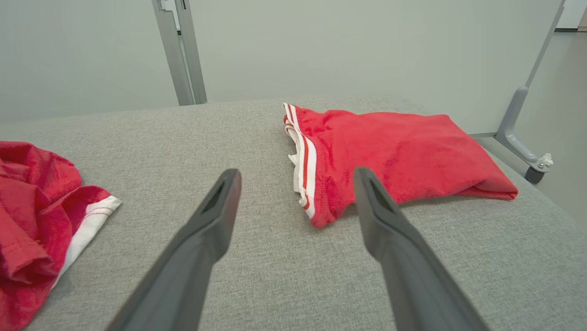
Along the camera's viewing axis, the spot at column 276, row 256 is 0.210 m out.
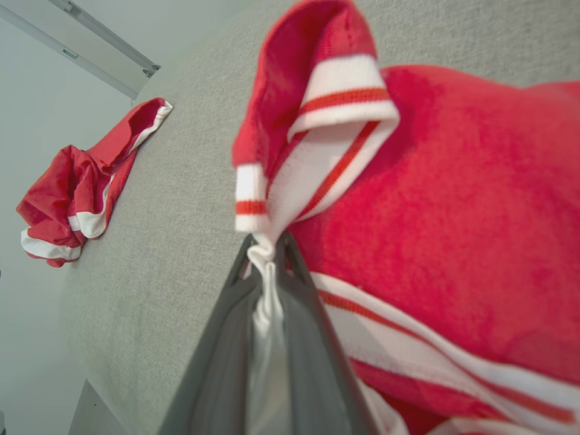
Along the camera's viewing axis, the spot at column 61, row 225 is 0.362 m out.
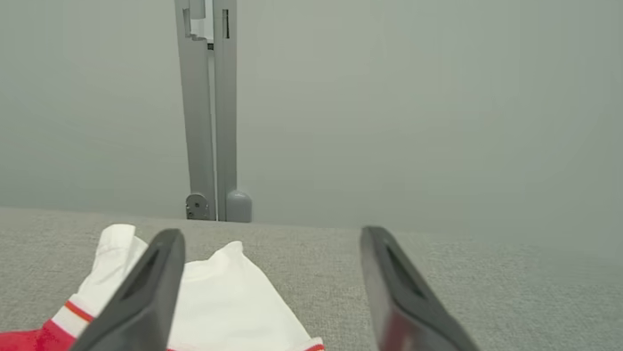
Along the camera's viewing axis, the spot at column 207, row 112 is 0.619 m out.
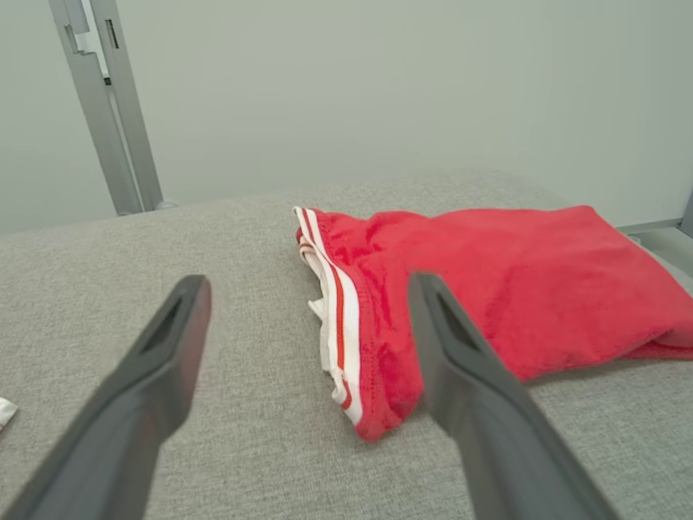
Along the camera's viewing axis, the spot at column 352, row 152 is 0.768 m out.
